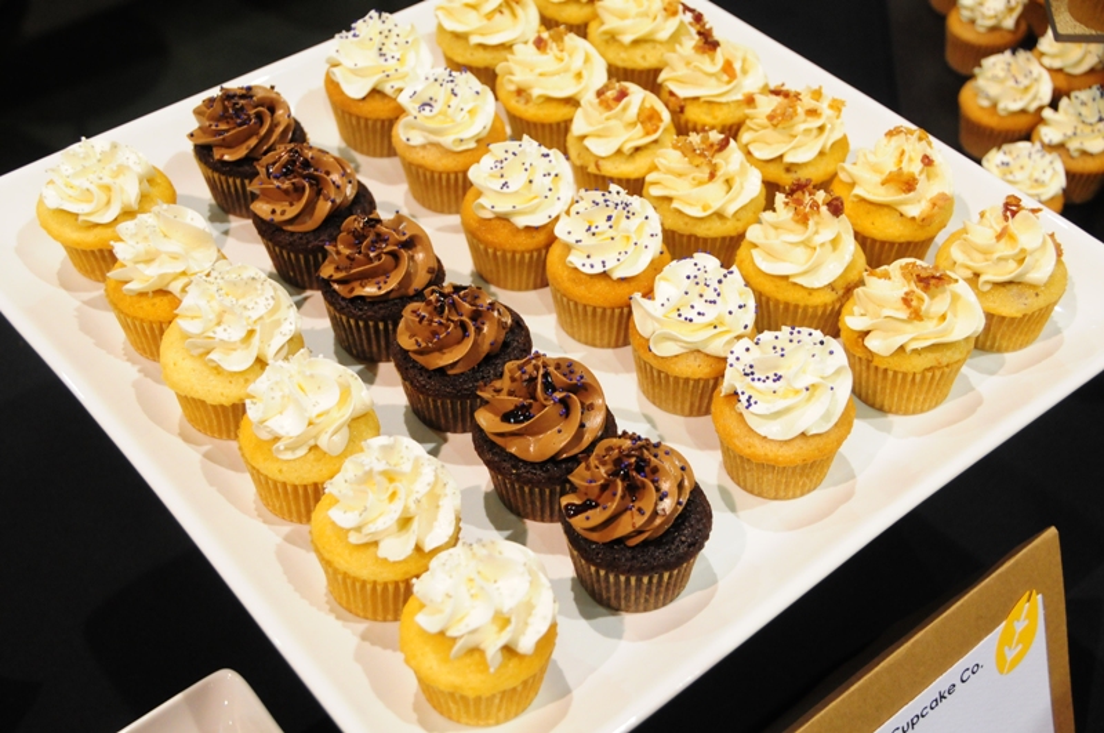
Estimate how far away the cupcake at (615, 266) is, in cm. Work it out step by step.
Opposite edges: (611, 184), (611, 348)
Physical size ≈ 6.5 cm
Apparent size = 348 - 184 = 164 px
Focal length ≈ 1410 px
Depth = focal length · physical size / apparent size = 1410 · 6.5 / 164 = 55.9 cm
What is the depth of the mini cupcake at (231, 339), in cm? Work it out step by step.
Opposite edges: (283, 287), (186, 419)
Physical size ≈ 5.7 cm
Apparent size = √((283 - 186)² + (419 - 287)²) = 164 px
Depth = focal length · physical size / apparent size = 1410 · 5.7 / 164 = 49.0 cm
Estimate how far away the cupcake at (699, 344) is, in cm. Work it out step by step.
Opposite edges: (696, 252), (695, 417)
Physical size ≈ 6.1 cm
Apparent size = √((696 - 695)² + (417 - 252)²) = 165 px
Depth = focal length · physical size / apparent size = 1410 · 6.1 / 165 = 52.1 cm
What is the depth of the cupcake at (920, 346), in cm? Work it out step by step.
Opposite edges: (911, 257), (911, 414)
Physical size ≈ 5.7 cm
Apparent size = 414 - 257 = 157 px
Depth = focal length · physical size / apparent size = 1410 · 5.7 / 157 = 51.2 cm
